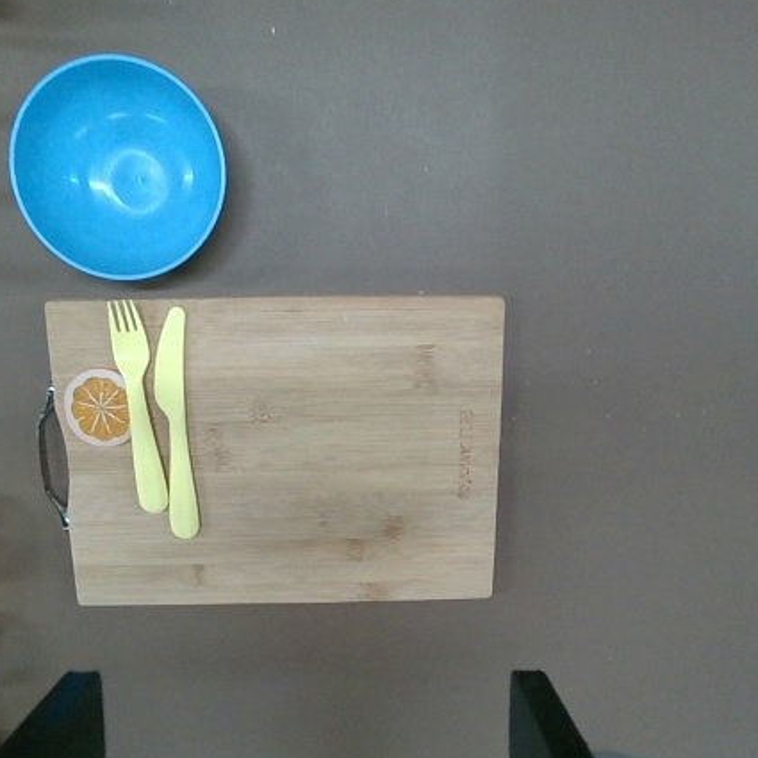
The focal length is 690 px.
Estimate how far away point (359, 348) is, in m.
0.500
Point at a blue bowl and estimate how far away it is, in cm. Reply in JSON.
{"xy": [118, 164], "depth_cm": 46.5}
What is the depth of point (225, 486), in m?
0.521
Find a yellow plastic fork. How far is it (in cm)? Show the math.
Pixel: (140, 420)
Edge pixels: (122, 300), (158, 513)
Size in the image = √((158 - 122)² + (513 - 300)²) = 216 px
Physical size ≈ 15.8 cm
Distance = focal length × physical size / size in the image = 690 × 15.8 / 216 = 50.5 cm
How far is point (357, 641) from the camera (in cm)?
56.6
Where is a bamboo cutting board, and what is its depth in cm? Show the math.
Pixel: (291, 455)
Edge pixels: (67, 452), (498, 449)
Size in the image = √((498 - 67)² + (452 - 449)²) = 431 px
Physical size ≈ 32.1 cm
Distance = focal length × physical size / size in the image = 690 × 32.1 / 431 = 51.4 cm
